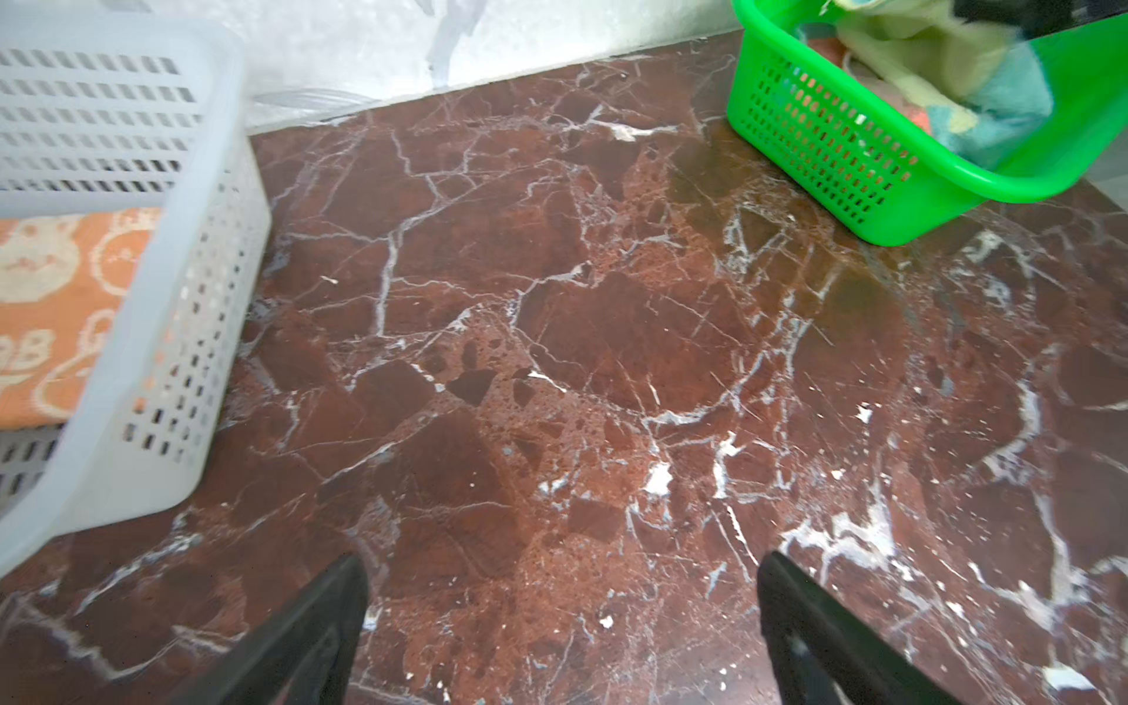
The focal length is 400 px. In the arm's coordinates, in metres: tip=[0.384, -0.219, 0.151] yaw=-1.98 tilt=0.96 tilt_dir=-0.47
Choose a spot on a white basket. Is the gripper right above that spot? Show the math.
White basket: at (119, 86)
Going straight down, the gripper lands at: (536, 578)
Gap right in the image ~ -0.251 m
Gap up in the image ~ 0.239 m
Image right, in the arm's axes = (cos(yaw), sin(yaw)) = (cos(-1.98), sin(-1.98)) = (-0.398, -0.917)
Image up, in the arm's axes = (-sin(yaw), cos(yaw)) = (0.917, -0.398)
Move = gap right * image right + gap up * image up = -0.251 * (-0.398, -0.917) + 0.239 * (0.917, -0.398) = (0.319, 0.135) m
Goal = tip + move = (0.384, -0.219) + (0.319, 0.135) = (0.703, -0.084) m
Distance to move = sqrt(0.319**2 + 0.135**2) = 0.346 m
Lined up (within 0.02 m)? 0.346 >= 0.02, so no
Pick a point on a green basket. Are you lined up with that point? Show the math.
Green basket: at (863, 160)
Going straight down, the gripper lands at: (536, 578)
Gap right in the image ~ 0.233 m
Gap up in the image ~ 0.252 m
Image right, in the arm's axes = (cos(yaw), sin(yaw)) = (cos(-1.98), sin(-1.98)) = (-0.398, -0.917)
Image up, in the arm's axes = (-sin(yaw), cos(yaw)) = (0.917, -0.398)
Move = gap right * image right + gap up * image up = 0.233 * (-0.398, -0.917) + 0.252 * (0.917, -0.398) = (0.138, -0.314) m
Goal = tip + move = (0.384, -0.219) + (0.138, -0.314) = (0.522, -0.533) m
Distance to move = sqrt(0.138**2 + (-0.314)**2) = 0.343 m
Lined up (within 0.02 m)? 0.343 >= 0.02, so no
